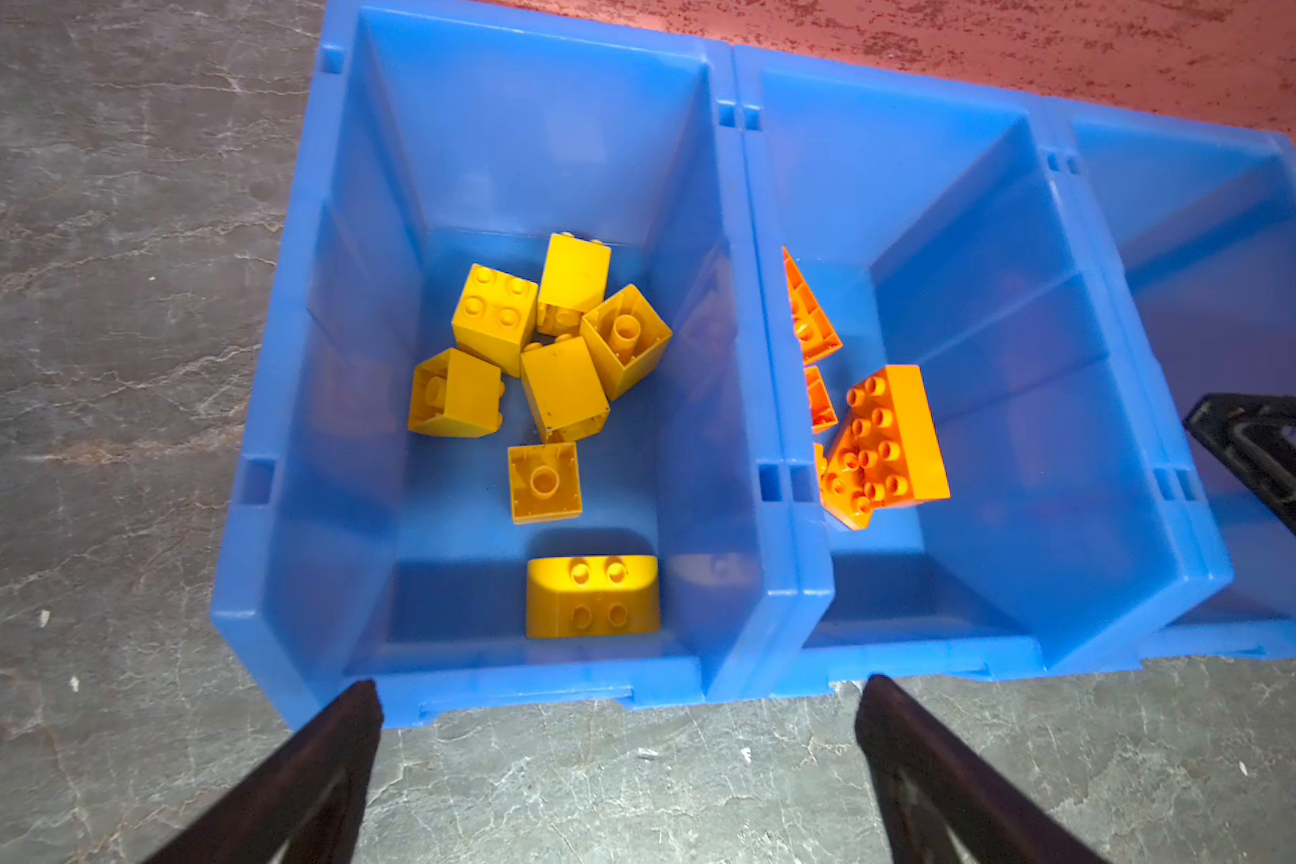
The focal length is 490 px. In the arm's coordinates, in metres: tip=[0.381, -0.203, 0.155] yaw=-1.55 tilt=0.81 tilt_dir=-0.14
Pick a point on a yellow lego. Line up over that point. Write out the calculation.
Yellow lego: pixel (592, 595)
Where the gripper would land: (572, 663)
Error right in the image ~ 0.010 m
Error up in the image ~ 0.023 m
Image right, in the arm's axes = (cos(yaw), sin(yaw)) = (cos(-1.55), sin(-1.55)) = (0.021, -1.000)
Image up, in the arm's axes = (-sin(yaw), cos(yaw)) = (1.000, 0.021)
Move = error right * image right + error up * image up = 0.010 * (0.021, -1.000) + 0.023 * (1.000, 0.021) = (0.023, -0.010) m
Goal = tip + move = (0.381, -0.203) + (0.023, -0.010) = (0.404, -0.213) m
Distance to move = sqrt(0.023**2 + (-0.010)**2) = 0.025 m
Lined up already (within 0.02 m)? 0.025 >= 0.02, so no
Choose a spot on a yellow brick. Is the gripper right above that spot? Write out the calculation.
Yellow brick: pixel (626, 334)
Where the gripper would land: (572, 663)
Error right in the image ~ 0.024 m
Error up in the image ~ 0.136 m
Image right, in the arm's axes = (cos(yaw), sin(yaw)) = (cos(-1.55), sin(-1.55)) = (0.021, -1.000)
Image up, in the arm's axes = (-sin(yaw), cos(yaw)) = (1.000, 0.021)
Move = error right * image right + error up * image up = 0.024 * (0.021, -1.000) + 0.136 * (1.000, 0.021) = (0.137, -0.021) m
Goal = tip + move = (0.381, -0.203) + (0.137, -0.021) = (0.518, -0.224) m
Distance to move = sqrt(0.137**2 + (-0.021)**2) = 0.139 m
Lined up (within 0.02 m)? 0.139 >= 0.02, so no
